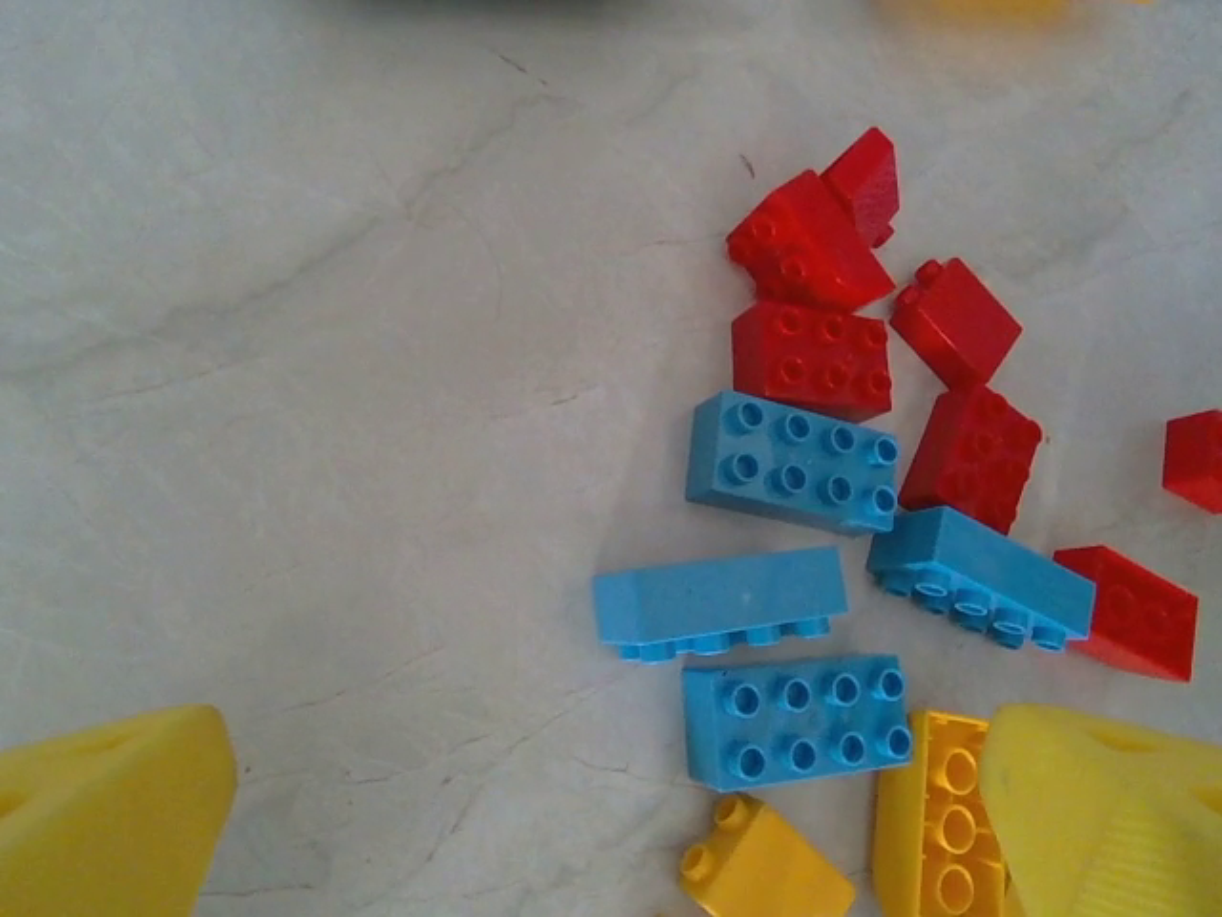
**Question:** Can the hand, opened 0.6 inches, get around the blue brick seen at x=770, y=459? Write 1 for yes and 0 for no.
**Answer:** 0

